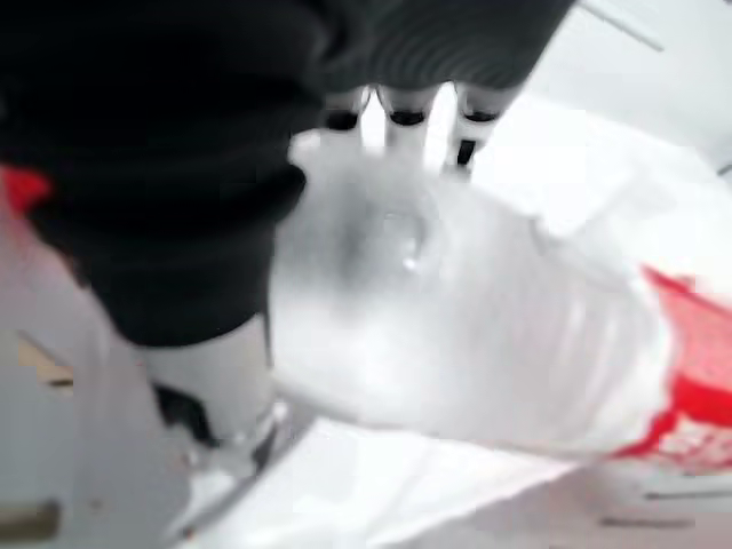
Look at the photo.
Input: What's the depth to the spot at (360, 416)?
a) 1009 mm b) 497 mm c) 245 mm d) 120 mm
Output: d) 120 mm
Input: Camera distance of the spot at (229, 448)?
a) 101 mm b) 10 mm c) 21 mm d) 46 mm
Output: a) 101 mm
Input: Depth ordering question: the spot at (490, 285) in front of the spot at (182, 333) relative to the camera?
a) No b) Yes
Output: a) No
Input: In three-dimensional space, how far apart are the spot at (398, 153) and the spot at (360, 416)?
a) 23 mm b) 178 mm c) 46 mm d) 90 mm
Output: d) 90 mm
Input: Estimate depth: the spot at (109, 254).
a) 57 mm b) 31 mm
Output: a) 57 mm
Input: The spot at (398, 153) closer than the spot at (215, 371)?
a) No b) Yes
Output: a) No
